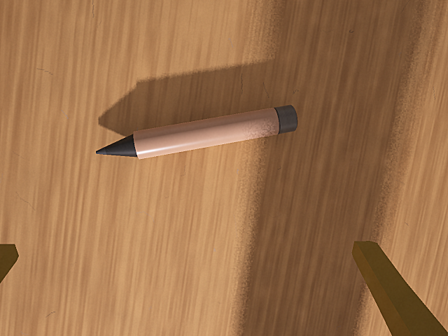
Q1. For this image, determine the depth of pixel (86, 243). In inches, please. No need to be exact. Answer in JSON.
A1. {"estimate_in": 9}

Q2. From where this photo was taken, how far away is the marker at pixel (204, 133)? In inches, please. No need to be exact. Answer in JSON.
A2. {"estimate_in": 8}

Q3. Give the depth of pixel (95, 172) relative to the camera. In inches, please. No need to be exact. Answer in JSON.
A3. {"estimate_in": 9}

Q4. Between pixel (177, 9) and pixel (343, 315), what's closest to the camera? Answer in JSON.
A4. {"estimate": "pixel (177, 9)"}

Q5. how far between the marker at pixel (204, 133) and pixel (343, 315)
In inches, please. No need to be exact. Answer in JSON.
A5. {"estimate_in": 7}

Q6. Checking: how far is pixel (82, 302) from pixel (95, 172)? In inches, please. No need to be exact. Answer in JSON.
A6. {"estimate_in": 4}

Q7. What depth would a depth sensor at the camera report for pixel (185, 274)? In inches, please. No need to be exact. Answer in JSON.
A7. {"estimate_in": 9}

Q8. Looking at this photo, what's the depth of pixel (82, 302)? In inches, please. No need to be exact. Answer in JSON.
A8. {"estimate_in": 9}

